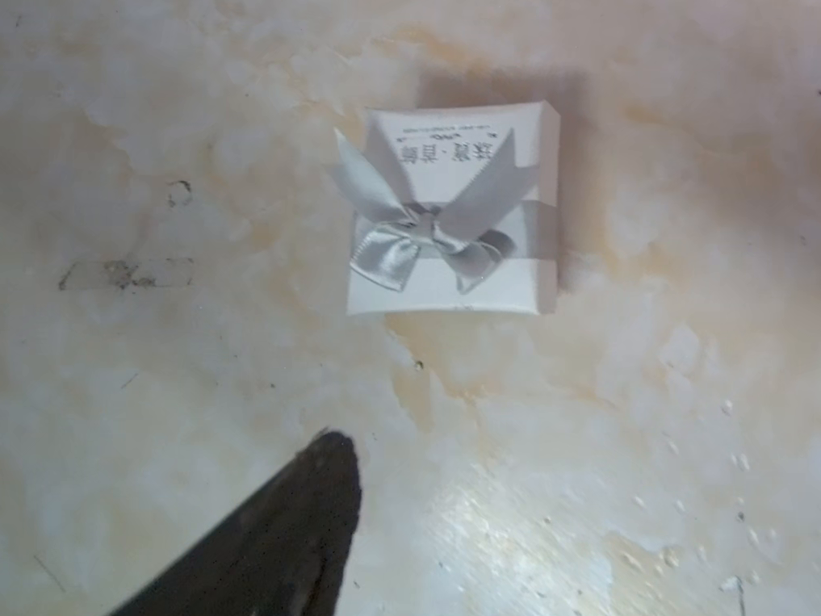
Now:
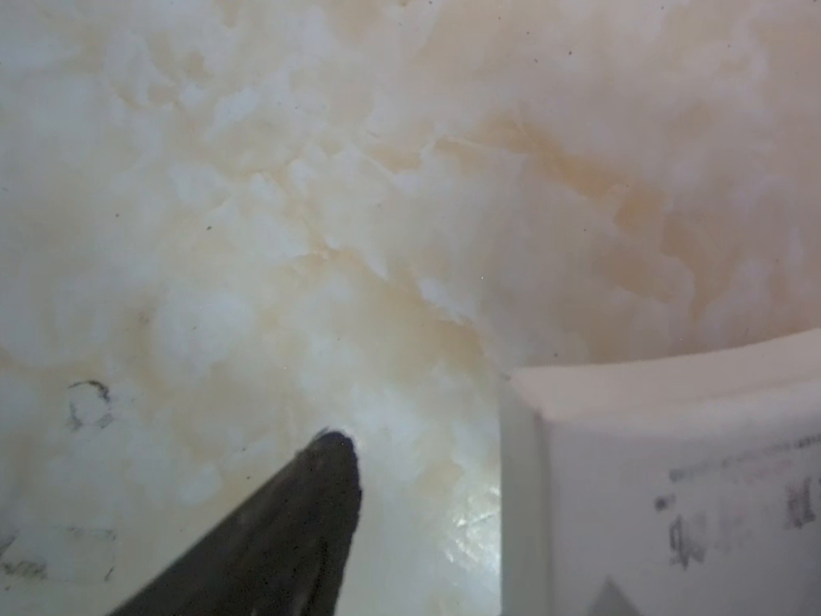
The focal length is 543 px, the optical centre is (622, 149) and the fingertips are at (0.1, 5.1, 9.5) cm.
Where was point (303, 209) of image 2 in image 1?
[298, 81]
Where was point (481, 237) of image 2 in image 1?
[394, 89]
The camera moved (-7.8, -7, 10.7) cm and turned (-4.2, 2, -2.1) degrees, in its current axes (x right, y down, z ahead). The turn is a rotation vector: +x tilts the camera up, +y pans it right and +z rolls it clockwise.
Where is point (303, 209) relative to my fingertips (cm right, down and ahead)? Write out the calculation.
In image 1: (298, 81)
Lens distortion: small, but non-square pixels can throw off triangulation
Depth by eye ≈ 14.7 cm
Right of the camera = (x − centre x) × depth / focal length = (303 − 622) × 14.7 / 543 = -8.6 cm
Down from the camera = (y − centre y) × depth / focal length = (209 − 149) × 14.7 / 543 = 1.6 cm
Offset = (right, down, depth) − fingertips = (-8.6, 1.6, 14.7) − (0.1, 5.1, 9.5) = (-8.7, -3.5, 5.2) cm
Between the fingers? no
